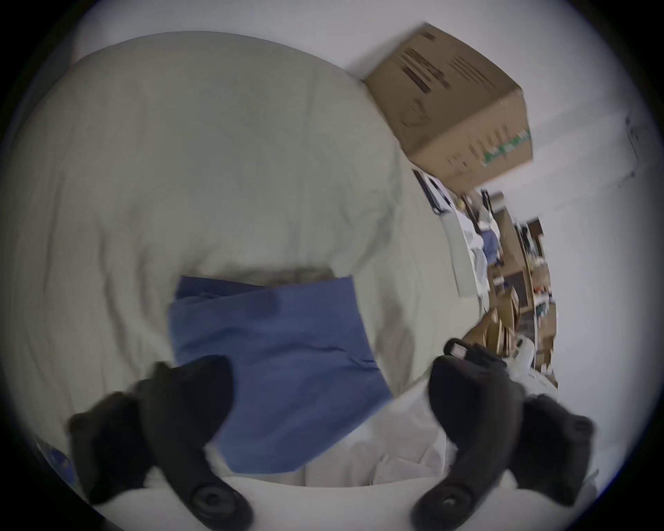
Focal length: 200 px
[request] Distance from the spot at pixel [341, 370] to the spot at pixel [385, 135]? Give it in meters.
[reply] 0.66 m
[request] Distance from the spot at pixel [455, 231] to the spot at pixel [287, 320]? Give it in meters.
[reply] 0.59 m
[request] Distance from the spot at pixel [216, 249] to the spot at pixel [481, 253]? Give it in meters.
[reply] 0.75 m
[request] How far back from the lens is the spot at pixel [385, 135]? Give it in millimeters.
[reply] 539 mm
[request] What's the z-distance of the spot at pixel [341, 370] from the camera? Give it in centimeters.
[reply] 20 cm
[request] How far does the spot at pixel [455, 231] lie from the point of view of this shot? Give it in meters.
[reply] 0.54 m
